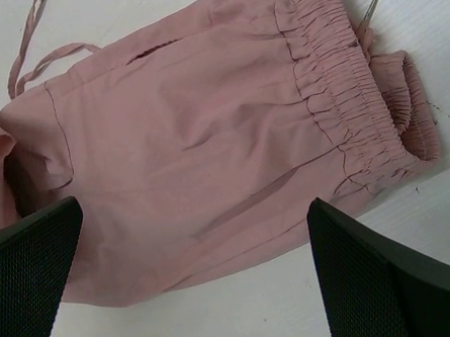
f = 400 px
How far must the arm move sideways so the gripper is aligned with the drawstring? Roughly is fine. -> 211 mm to the left
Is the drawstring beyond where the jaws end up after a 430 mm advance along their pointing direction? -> nope
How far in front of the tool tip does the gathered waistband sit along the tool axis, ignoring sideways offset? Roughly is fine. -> 125 mm
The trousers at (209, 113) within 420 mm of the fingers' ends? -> yep
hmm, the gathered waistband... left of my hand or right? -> right
